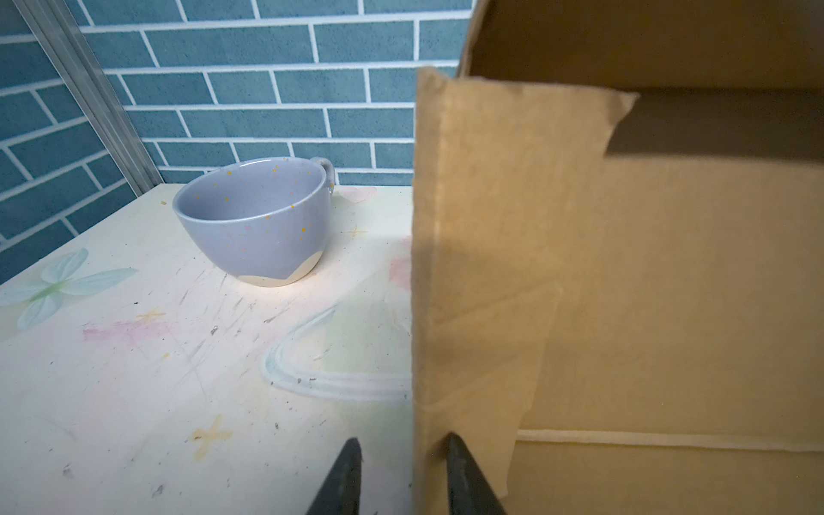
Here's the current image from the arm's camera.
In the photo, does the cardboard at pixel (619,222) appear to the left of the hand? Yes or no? no
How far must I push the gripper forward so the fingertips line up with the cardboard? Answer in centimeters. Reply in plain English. Approx. 3.2 cm.
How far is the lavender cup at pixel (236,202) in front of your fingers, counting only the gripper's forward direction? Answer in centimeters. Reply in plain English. It's 22.6 cm.
